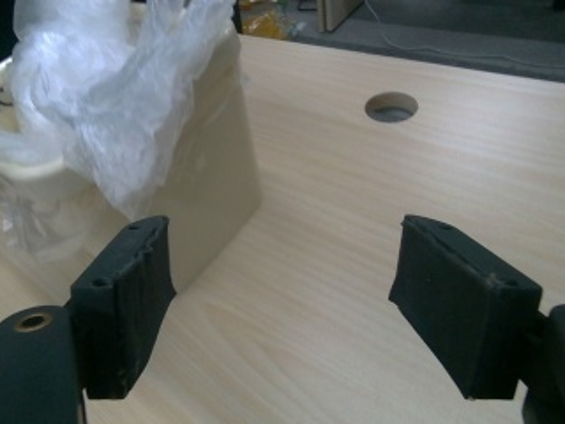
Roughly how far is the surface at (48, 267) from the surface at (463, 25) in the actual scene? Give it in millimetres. 1811
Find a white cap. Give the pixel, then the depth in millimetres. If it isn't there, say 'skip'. skip
